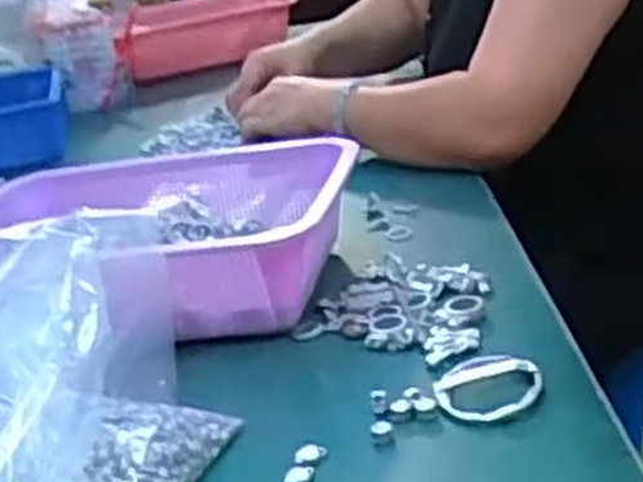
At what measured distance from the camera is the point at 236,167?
83.8 cm

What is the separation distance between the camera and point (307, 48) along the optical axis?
3.735 ft

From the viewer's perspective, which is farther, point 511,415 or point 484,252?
point 484,252

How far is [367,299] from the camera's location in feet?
2.264

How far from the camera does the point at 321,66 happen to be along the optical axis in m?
1.183

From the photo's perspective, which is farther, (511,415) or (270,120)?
(270,120)

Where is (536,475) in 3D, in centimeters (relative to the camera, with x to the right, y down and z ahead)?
(10.5, 11.4, 47.9)

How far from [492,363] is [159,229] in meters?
0.322

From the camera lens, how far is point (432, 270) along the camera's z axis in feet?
2.315

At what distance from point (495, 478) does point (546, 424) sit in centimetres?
5.1

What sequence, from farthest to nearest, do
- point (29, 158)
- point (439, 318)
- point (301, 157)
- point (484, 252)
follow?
point (29, 158)
point (301, 157)
point (484, 252)
point (439, 318)

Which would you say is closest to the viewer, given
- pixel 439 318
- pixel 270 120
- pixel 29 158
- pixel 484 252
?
pixel 439 318

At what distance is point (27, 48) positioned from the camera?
143.4 cm

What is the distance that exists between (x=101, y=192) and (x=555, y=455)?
0.509 meters

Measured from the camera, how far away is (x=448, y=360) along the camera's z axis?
0.598m

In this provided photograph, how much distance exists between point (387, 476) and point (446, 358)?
116mm

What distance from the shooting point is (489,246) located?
2.430 feet

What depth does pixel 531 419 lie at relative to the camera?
52.2 cm

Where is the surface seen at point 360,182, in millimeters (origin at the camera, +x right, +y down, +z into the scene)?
(38, -53, 935)

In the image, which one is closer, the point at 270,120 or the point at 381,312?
the point at 381,312

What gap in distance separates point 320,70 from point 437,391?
0.691 meters

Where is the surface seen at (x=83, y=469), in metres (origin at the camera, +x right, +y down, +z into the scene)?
(-0.114, 0.111, 0.494)

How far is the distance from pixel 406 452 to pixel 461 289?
179mm
